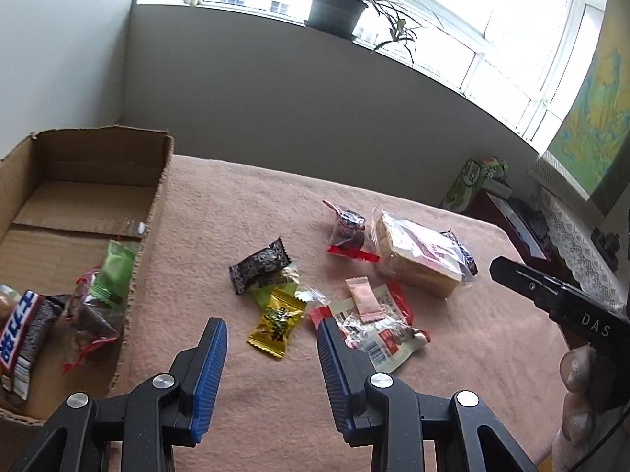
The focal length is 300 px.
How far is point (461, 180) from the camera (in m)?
0.86
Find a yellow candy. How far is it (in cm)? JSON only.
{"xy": [276, 323], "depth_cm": 20.3}
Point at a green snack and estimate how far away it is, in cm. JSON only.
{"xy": [114, 276], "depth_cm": 15.7}
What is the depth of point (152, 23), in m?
0.50
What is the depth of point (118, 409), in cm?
6.5
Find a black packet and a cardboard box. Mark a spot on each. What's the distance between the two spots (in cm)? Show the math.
Black packet: pixel (260, 263), depth ≈ 22.7 cm
Cardboard box: pixel (53, 156), depth ≈ 23.7 cm
Difference in the image plane ≈ 24.8 cm
Depth difference = 23.7 − 22.7 = 1.0 cm
Straight-line distance = √(difference in the image plane² + depth difference²) = √(24.8² + 1.0²) = 24.8 cm
